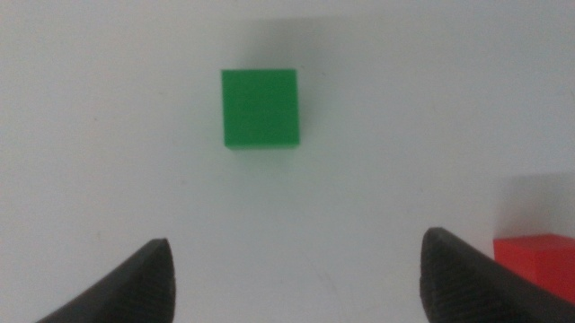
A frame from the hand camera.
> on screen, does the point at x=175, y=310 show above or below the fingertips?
below
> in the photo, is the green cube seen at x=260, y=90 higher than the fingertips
yes
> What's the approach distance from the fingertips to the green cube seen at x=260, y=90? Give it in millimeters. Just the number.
163
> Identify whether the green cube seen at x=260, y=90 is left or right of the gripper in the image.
left
